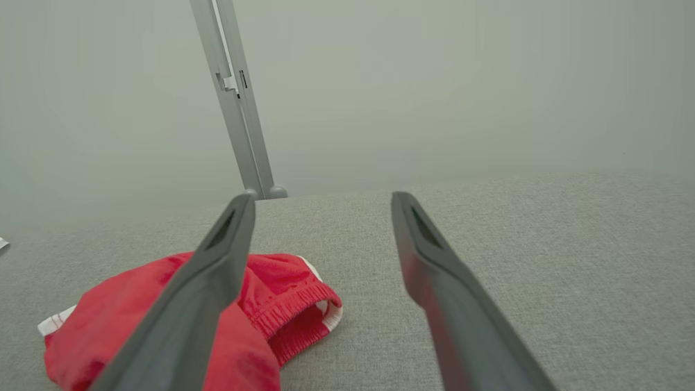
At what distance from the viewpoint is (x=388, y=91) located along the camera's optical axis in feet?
2.180

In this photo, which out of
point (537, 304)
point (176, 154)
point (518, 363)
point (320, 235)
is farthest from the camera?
point (176, 154)

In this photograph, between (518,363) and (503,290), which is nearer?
(518,363)

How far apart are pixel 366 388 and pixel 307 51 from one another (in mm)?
573

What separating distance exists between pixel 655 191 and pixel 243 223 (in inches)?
18.24

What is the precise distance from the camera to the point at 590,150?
2.348 feet

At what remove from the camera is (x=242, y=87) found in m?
0.664

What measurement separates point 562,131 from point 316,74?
1.602 ft

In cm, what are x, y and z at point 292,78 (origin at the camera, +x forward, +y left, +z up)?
(65.5, 10.7, 22.9)

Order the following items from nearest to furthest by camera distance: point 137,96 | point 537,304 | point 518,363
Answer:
point 518,363 < point 537,304 < point 137,96

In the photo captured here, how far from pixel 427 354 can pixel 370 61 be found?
53.7 centimetres

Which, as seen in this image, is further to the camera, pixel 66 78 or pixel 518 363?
pixel 66 78

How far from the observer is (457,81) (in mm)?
654

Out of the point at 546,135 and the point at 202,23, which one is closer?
the point at 202,23

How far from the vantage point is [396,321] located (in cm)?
26.0

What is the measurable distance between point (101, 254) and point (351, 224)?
293 mm

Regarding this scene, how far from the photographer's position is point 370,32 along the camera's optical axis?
61.2cm

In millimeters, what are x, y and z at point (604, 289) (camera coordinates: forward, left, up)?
(272, -188, -69)

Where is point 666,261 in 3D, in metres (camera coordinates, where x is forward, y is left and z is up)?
(0.293, -0.252, -0.052)

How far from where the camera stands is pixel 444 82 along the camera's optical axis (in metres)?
0.656

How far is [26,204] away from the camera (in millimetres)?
802

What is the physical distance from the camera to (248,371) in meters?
0.163

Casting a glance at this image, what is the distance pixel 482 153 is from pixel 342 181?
11.46 inches
